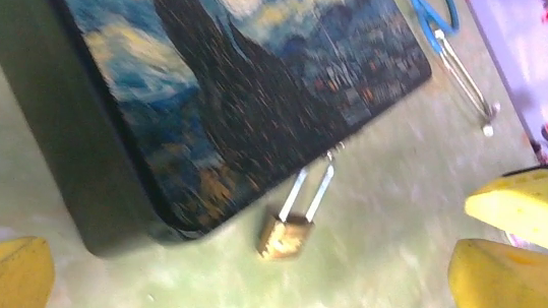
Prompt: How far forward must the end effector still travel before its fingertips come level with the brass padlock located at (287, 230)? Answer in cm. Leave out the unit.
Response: 10.2

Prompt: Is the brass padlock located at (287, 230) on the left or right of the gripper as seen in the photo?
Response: right

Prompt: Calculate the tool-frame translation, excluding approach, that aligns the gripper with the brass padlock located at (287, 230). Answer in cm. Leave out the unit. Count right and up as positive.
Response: [2.2, -10.5]

